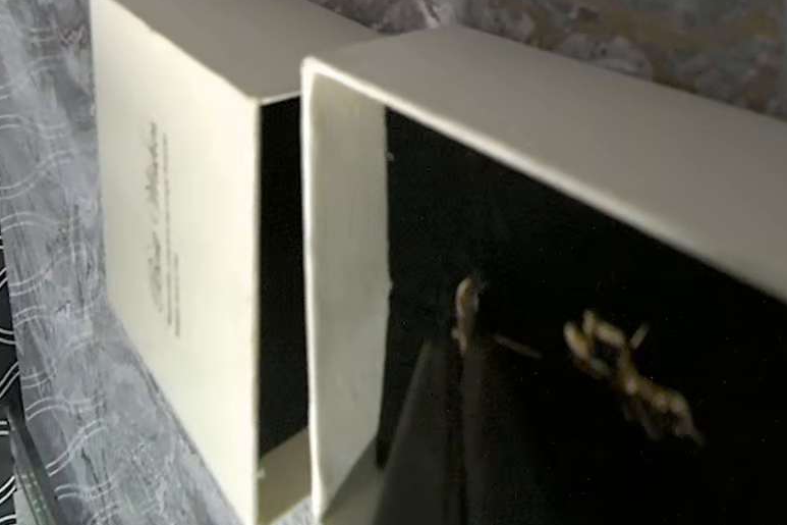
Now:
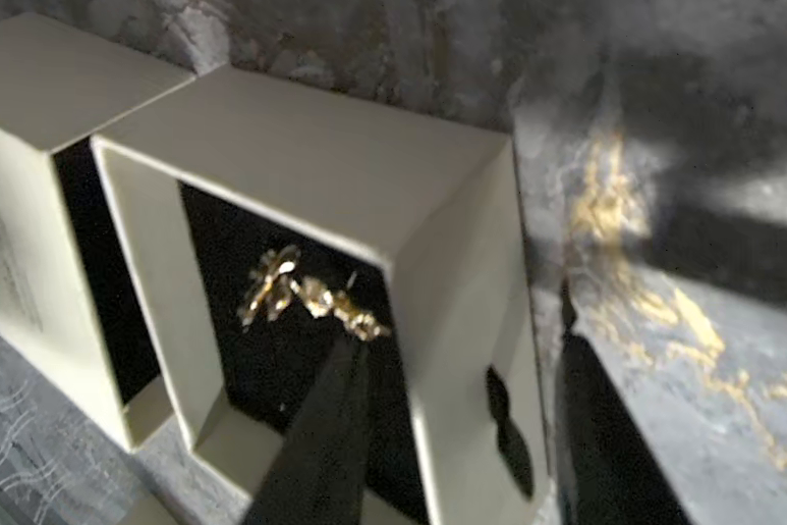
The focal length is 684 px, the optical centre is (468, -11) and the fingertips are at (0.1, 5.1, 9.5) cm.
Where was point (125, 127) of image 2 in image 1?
[343, 60]
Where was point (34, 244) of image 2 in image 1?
[201, 221]
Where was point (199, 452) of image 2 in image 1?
out of view
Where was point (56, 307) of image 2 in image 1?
[207, 310]
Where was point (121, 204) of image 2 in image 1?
[315, 160]
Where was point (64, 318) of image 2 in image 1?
[214, 327]
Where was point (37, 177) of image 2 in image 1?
[232, 132]
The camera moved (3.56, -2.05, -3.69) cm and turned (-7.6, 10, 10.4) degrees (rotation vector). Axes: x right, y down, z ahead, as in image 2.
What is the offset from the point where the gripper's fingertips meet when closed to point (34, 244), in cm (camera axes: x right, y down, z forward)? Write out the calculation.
Match in image 1: (201, 221)
Lens distortion: small
Without the rotation = (201, 221) rotated by (7.6, -10, -10.4) degrees = (109, 195)
Parallax in x = 109 - 34 = 75 px
Pixels from centre = 109 - 468 = -359 px
Depth = (focal length · move right - pixels from centre · move ahead) / parallax = (684 · 3.56 - (-359) · (-3.69)) / 75 = (2435.04 - 1324.71) / 75 = 1110.33 / 75 = 14.8 cm
Right of the camera ≈ -9.4 cm
Down from the camera ≈ 5.2 cm
Offset = (right, down, depth) - fingertips = (-9.4, 5.2, 14.8) - (0.1, 5.1, 9.5) = (-9.5, 0.1, 5.3) cm
If I closed now, would that point be between the fingertips? no
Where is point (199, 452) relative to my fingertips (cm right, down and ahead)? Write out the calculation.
Match in image 1: out of view, so can't triangulate
Estimated depth ≈ 15.2 cm
Right of the camera ≈ -6.0 cm
Down from the camera ≈ 9.6 cm
Offset = (right, down, depth) - fingertips = (-6.0, 9.6, 15.2) - (0.1, 5.1, 9.5) = (-6.1, 4.5, 5.7) cm
If I closed now, would that point be between the fingertips? no
